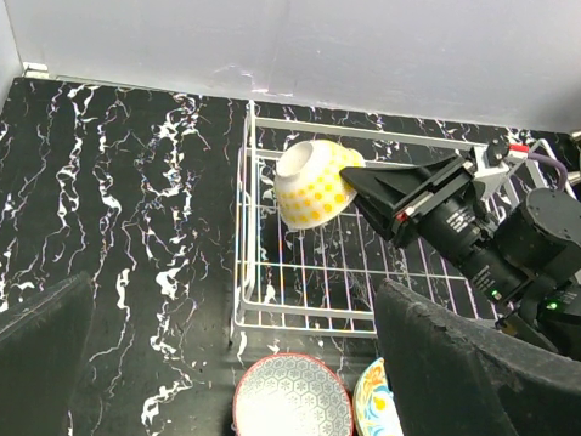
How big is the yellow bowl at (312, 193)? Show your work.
Real size ≈ 9.6 cm
Edge pixels: (319, 140), (319, 225)
Apparent size = 225 − 140 = 85 px
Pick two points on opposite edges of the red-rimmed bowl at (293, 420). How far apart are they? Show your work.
Real size ≈ 11.7 cm
Edge pixels: (233, 417), (353, 417)
Apparent size = 353 − 233 = 120 px
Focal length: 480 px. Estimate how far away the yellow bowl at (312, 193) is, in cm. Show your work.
Depth = focal length × real size ÷ apparent size = 480 × 9.6 ÷ 85 = 54.2 cm
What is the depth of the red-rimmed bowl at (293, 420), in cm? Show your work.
Depth = focal length × real size ÷ apparent size = 480 × 11.7 ÷ 120 = 46.8 cm
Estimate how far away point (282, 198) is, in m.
0.551
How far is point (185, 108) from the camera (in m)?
0.751
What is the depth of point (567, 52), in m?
0.740
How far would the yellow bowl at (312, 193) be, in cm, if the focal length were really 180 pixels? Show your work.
Depth = focal length × real size ÷ apparent size = 180 × 9.6 ÷ 85 = 20.3 cm
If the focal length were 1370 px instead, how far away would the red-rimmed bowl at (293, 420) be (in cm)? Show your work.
Depth = focal length × real size ÷ apparent size = 1370 × 11.7 ÷ 120 = 133.6 cm
